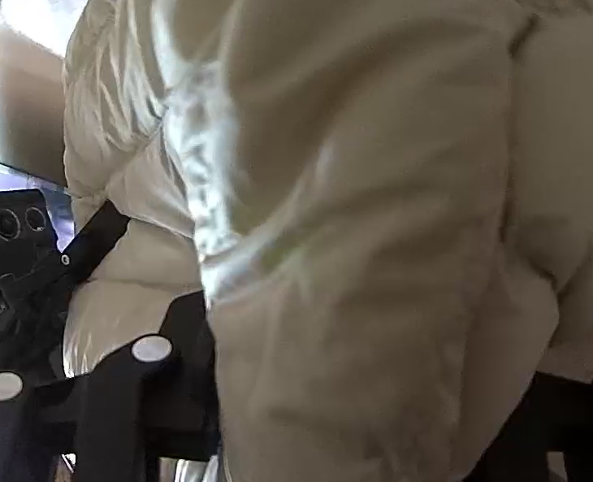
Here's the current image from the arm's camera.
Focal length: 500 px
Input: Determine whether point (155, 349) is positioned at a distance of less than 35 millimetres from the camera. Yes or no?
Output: no
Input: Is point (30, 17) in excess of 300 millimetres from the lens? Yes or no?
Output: yes
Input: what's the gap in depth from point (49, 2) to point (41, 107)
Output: 441 millimetres
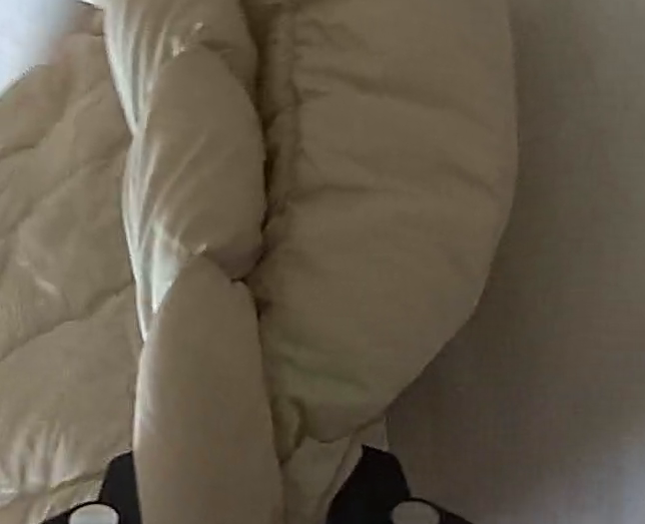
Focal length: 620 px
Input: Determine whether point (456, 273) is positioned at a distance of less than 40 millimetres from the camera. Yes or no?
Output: no
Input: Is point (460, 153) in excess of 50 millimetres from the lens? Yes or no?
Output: yes
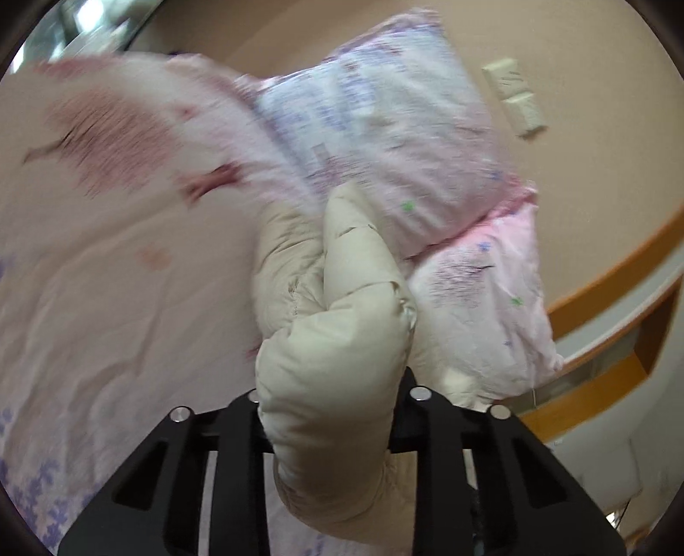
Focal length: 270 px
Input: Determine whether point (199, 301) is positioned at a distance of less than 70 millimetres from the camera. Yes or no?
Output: no
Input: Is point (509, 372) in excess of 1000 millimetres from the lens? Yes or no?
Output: no
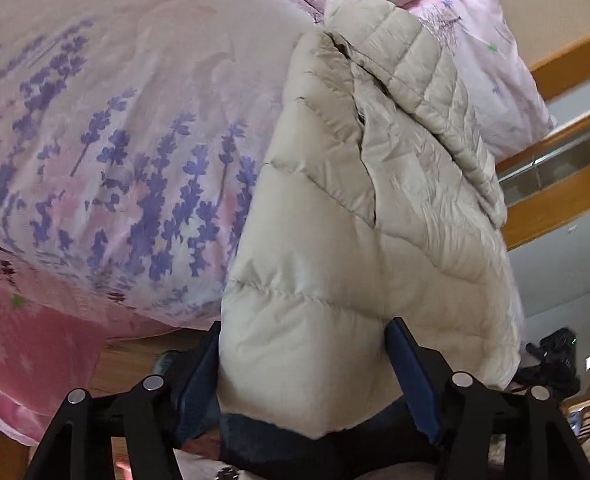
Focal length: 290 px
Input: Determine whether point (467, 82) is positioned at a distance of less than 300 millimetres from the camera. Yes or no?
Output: no
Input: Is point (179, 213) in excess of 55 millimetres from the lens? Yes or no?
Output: yes
